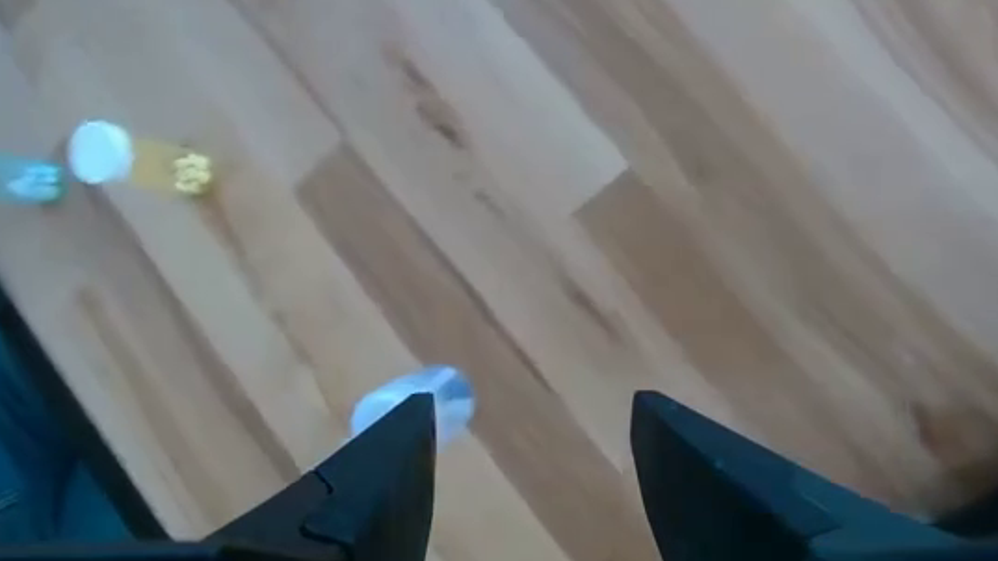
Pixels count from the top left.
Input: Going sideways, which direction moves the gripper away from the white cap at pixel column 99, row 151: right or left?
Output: right
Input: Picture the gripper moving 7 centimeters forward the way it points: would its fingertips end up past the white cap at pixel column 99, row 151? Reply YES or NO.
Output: NO
